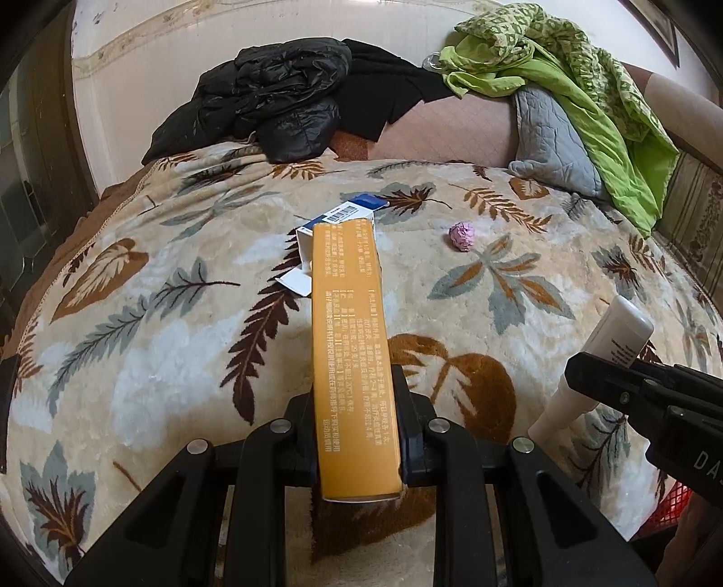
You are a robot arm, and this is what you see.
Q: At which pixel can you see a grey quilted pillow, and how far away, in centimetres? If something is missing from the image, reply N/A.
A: (556, 140), 44.5 cm
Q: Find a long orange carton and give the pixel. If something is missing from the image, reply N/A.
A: (353, 343)
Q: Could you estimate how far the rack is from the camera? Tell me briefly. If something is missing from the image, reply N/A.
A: N/A
